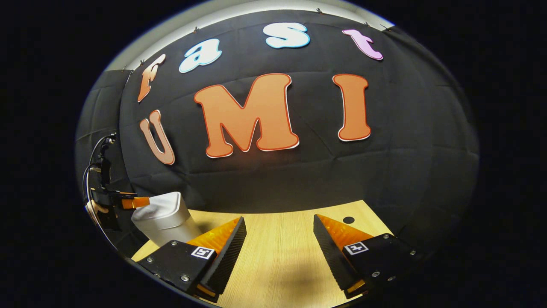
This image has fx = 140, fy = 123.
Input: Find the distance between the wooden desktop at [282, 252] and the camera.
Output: The wooden desktop at [282, 252] has a depth from the camera of 424 millimetres.
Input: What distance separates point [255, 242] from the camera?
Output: The z-distance from the camera to point [255, 242] is 496 millimetres.
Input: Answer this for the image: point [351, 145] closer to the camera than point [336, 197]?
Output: Yep.
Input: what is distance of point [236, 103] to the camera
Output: The camera sees point [236, 103] at a depth of 477 millimetres.
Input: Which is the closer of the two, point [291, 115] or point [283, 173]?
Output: Comparing how far point [291, 115] and point [283, 173] are from the camera, the nearer is point [291, 115].
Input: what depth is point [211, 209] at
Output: The photo places point [211, 209] at a depth of 686 millimetres.
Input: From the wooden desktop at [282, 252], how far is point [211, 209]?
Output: Measured in 3D, the distance from the wooden desktop at [282, 252] to point [211, 209] is 475 millimetres.
